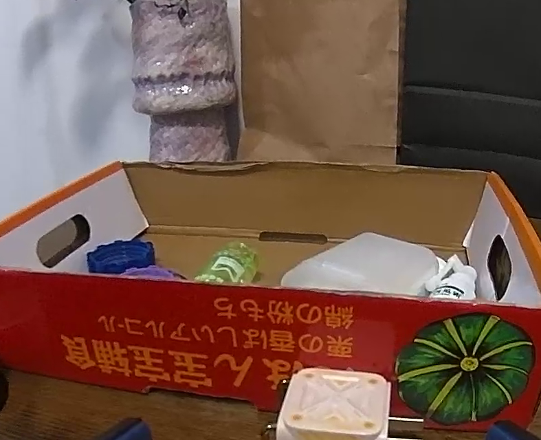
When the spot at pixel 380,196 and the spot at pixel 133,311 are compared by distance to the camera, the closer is the spot at pixel 133,311.
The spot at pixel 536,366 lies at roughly 19.1 centimetres from the camera.
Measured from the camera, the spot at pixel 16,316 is 25.7 centimetres away.
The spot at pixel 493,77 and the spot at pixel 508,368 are 38.7 centimetres apart.
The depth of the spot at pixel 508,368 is 19.4 centimetres.
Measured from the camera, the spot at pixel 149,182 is 47.0 centimetres away.
